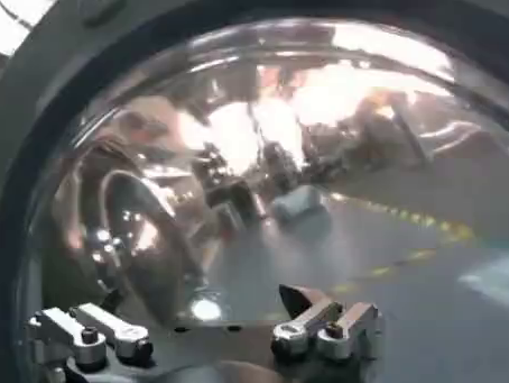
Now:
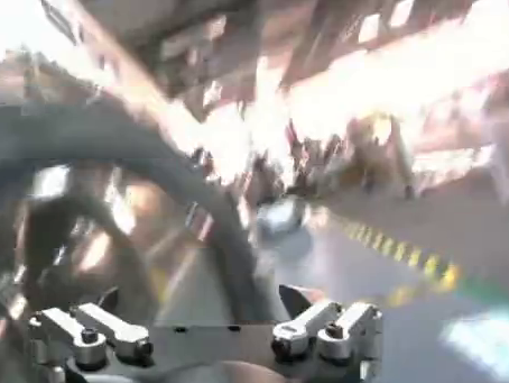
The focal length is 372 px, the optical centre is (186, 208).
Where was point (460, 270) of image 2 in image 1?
[472, 227]
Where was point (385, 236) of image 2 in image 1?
[399, 208]
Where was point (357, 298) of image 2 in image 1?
[375, 268]
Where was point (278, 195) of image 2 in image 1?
[292, 182]
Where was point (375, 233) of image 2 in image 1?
[389, 206]
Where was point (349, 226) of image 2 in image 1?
[364, 202]
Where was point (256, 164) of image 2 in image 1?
[265, 156]
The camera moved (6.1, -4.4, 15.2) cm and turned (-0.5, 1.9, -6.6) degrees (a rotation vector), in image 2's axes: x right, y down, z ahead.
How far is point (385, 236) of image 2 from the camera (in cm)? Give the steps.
Same point in image 1: (399, 208)
Lens distortion: small
Corrected for the turn = (399, 208) rotated by (0.5, -1.9, 6.6) degrees = (382, 228)
Disparity in y = 228 - 236 = -8 px, too small to triangulate
Depth: about 258.2 cm
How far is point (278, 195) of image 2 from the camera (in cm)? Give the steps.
Same point in image 1: (292, 182)
Lens distortion: small
Corrected for the turn = (292, 182) rotated by (0.5, -1.9, 6.6) degrees = (281, 191)
Disparity in y = 191 - 195 = -4 px, too small to triangulate
Depth: about 488.8 cm
